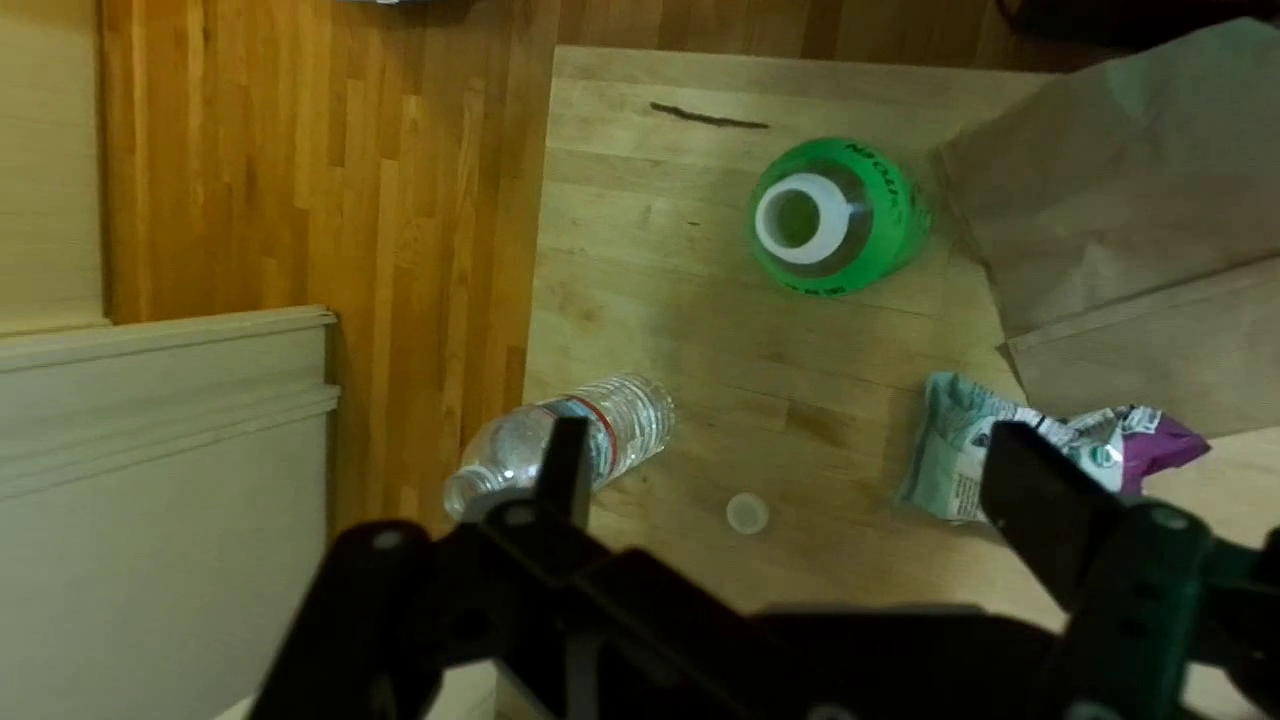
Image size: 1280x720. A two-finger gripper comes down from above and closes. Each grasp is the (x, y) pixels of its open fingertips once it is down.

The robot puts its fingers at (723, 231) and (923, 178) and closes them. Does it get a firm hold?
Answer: Yes

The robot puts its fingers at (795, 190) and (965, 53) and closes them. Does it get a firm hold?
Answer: No

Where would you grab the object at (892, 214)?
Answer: [[730, 229], [922, 208]]

